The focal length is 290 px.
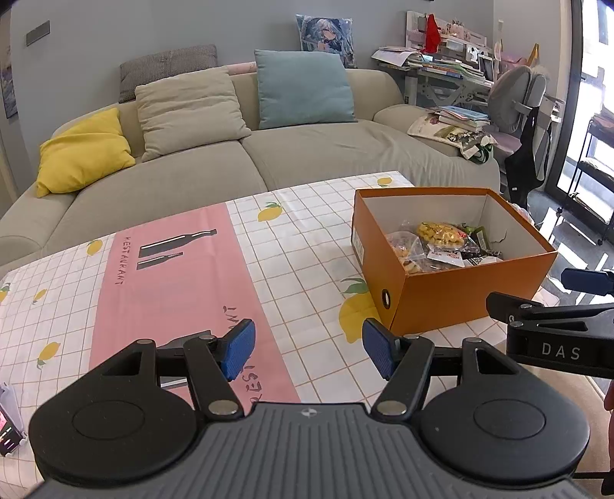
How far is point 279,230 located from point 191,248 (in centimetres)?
17.9

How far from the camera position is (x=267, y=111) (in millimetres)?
1132

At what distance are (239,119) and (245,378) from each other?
1042 millimetres

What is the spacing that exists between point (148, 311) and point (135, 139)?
3.127 ft

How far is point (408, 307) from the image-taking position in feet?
1.086

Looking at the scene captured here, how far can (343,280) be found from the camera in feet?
1.506

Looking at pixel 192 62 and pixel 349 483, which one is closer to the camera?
pixel 349 483

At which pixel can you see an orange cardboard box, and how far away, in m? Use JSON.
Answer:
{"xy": [460, 295], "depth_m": 0.335}

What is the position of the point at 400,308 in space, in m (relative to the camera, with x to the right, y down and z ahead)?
(0.110, 0.062, 0.330)

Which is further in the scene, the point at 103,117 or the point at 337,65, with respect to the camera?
the point at 337,65

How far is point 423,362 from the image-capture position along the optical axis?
0.261 feet

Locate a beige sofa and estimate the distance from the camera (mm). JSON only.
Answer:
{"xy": [288, 153], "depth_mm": 897}

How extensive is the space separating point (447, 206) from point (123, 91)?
55.88 inches

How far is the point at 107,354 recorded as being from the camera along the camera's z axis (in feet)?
1.101

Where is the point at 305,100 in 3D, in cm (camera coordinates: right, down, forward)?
(-1.5, -69.5, 114.1)

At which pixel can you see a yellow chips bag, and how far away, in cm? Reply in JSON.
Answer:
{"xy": [441, 232], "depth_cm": 45.2}

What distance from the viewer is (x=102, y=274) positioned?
0.472 m

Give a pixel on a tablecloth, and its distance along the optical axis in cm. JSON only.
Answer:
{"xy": [184, 284], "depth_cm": 45.4}

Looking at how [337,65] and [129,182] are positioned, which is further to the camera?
[337,65]

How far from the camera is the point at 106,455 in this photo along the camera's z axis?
0.036 metres

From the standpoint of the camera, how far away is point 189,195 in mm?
712
